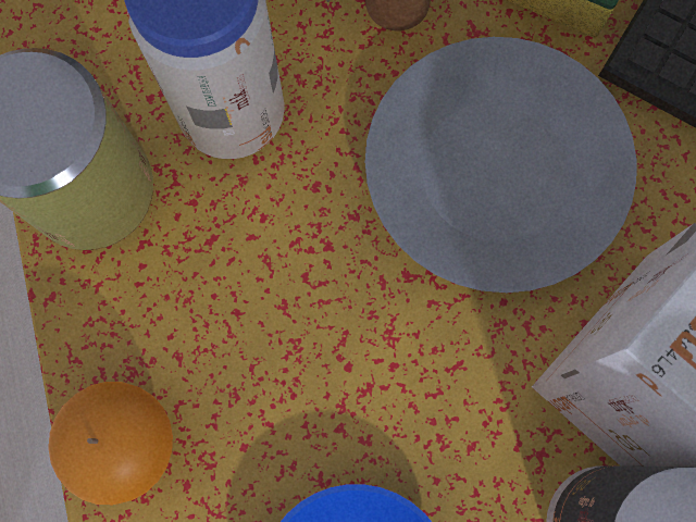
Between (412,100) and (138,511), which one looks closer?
(138,511)

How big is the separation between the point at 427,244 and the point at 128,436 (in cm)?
18.7

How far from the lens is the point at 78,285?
49.0cm

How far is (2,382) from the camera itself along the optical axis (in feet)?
3.418

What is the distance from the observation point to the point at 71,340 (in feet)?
1.586

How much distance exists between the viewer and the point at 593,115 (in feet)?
1.628

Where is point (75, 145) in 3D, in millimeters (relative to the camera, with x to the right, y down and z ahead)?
(-124, -53, 393)

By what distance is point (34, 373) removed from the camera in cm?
116.3

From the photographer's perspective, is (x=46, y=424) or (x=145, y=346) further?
(x=46, y=424)

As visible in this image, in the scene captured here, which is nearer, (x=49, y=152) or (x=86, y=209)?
(x=49, y=152)

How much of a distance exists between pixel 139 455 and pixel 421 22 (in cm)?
29.8

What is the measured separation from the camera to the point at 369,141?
48.7 cm

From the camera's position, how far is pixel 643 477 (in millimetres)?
358

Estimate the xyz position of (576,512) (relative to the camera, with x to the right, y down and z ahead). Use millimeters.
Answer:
(106, 116, 407)

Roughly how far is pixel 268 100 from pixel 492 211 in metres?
0.141

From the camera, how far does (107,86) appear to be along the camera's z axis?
517 millimetres

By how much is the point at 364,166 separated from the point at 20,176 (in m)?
0.197
